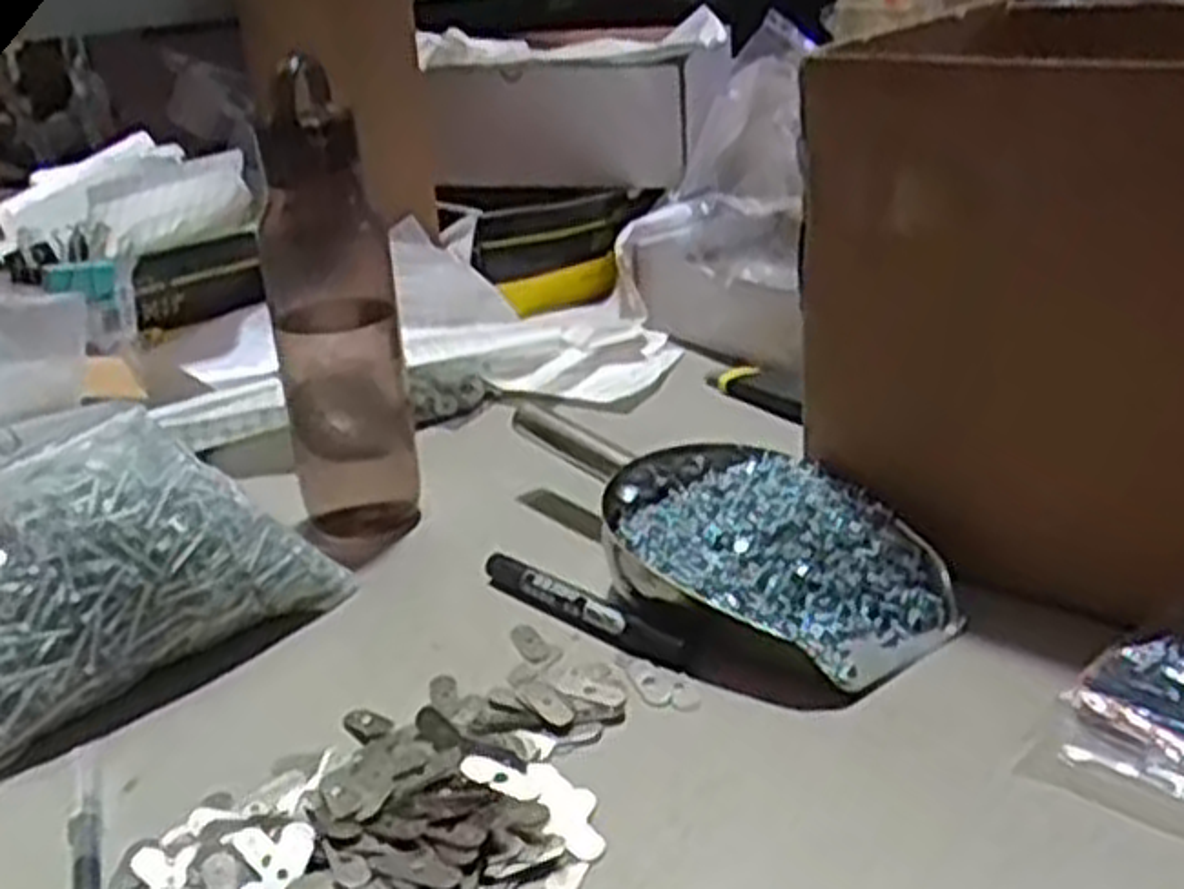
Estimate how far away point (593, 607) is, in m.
0.608
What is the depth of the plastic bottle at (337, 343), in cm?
68.6
